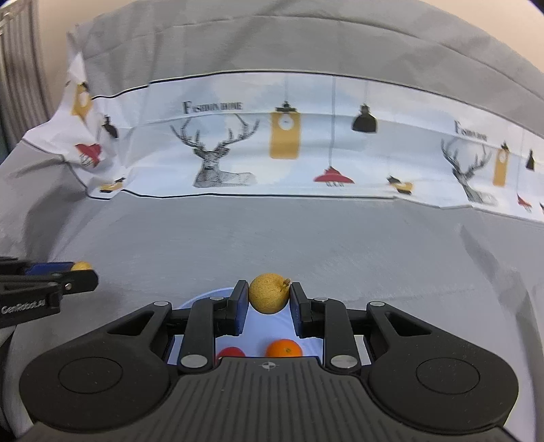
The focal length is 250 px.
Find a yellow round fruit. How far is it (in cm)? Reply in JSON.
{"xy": [269, 289], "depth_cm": 13.1}
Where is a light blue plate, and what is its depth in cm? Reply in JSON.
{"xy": [261, 329], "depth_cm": 27.1}
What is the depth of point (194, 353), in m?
0.061
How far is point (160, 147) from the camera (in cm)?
52.7
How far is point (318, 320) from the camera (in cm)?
9.4
